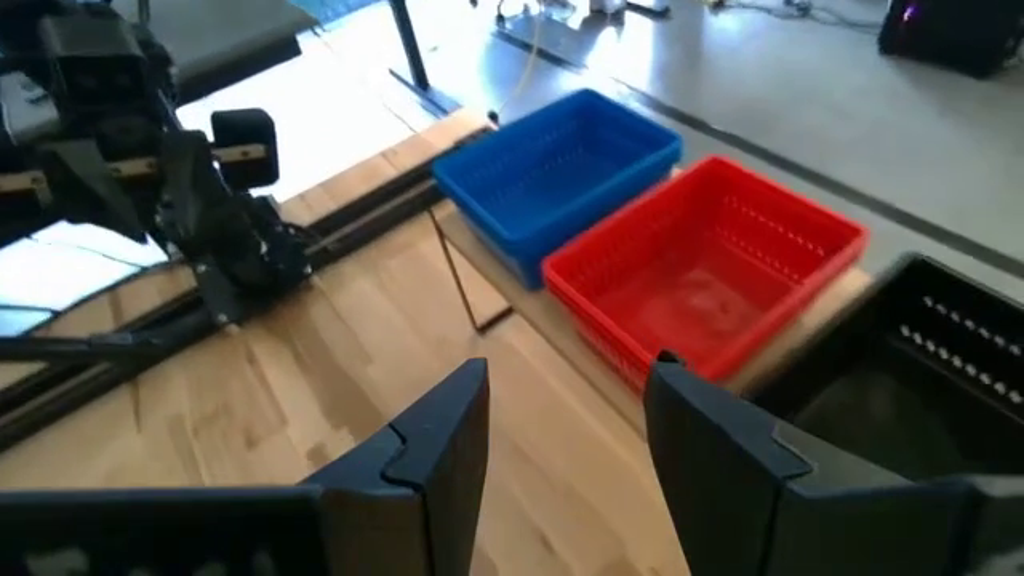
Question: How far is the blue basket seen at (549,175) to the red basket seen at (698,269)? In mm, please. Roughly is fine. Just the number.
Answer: 168

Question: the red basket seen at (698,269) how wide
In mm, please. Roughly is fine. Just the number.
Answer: 154

